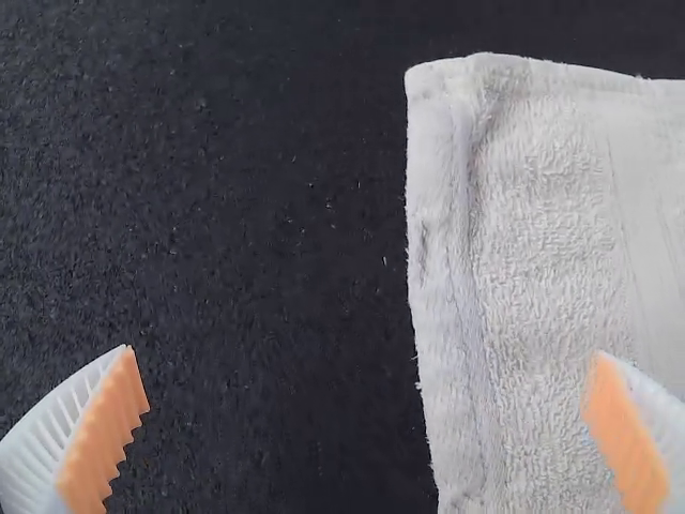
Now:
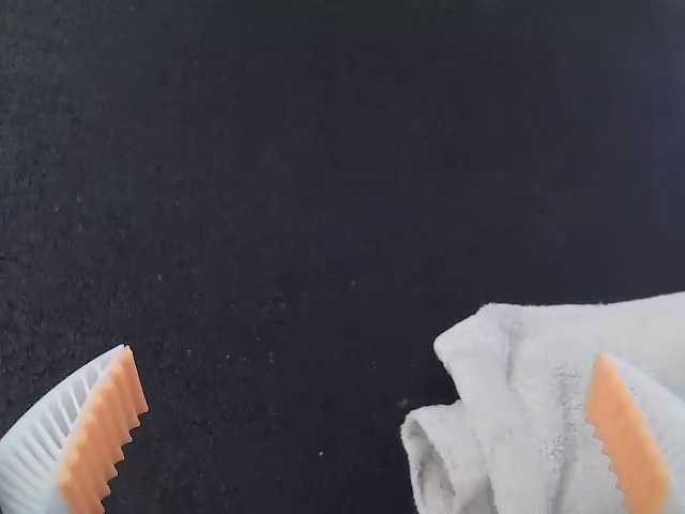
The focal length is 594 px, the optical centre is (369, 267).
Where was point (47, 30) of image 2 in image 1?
[71, 153]
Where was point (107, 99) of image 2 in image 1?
[194, 289]
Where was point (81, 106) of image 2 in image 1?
[155, 306]
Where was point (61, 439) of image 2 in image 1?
on the gripper
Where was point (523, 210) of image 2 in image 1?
out of view
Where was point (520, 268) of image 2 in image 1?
out of view
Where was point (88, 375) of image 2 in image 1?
on the gripper
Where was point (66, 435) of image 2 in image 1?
on the gripper
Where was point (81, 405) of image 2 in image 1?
on the gripper
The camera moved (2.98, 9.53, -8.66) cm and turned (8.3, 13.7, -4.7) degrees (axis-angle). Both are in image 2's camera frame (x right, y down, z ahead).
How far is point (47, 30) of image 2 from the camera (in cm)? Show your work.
Same point in image 1: (71, 153)
Lens distortion: too large to triangulate
Estimated depth ≈ 23.0 cm
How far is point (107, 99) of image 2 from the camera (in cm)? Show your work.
Same point in image 1: (194, 289)
Lens distortion: too large to triangulate
Estimated depth ≈ 22.4 cm
